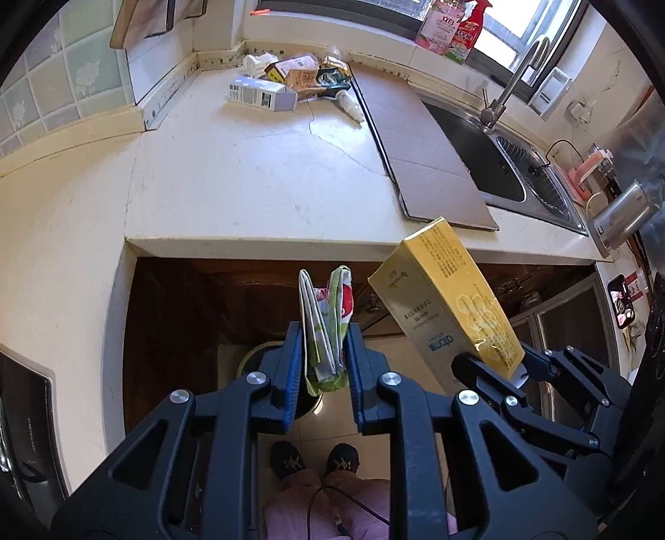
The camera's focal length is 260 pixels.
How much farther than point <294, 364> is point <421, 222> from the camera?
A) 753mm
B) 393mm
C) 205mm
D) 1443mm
C)
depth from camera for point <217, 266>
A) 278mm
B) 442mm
A)
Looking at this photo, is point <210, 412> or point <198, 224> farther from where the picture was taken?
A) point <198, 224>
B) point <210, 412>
A)
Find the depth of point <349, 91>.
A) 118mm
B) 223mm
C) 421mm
C)
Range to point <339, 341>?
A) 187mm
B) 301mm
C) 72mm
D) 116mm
D)
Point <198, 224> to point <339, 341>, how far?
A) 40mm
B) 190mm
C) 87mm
B)
